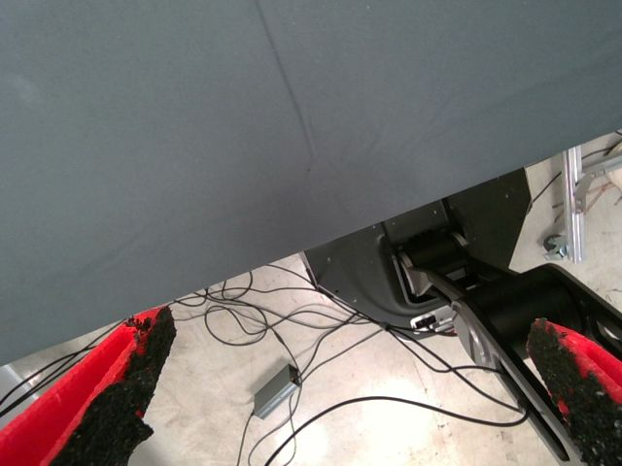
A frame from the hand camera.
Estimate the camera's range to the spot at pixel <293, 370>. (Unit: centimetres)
That's 154.2 cm.
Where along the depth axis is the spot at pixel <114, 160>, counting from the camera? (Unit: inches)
Maybe 11.4 in.
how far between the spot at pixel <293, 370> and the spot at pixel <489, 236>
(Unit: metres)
Looks like 0.929 m.
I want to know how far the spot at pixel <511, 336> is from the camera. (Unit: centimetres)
The spot at pixel <511, 336> sits about 56.2 cm away.
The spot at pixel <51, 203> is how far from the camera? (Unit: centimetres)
It's about 29.6 cm away.
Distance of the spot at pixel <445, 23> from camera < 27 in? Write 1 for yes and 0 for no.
1
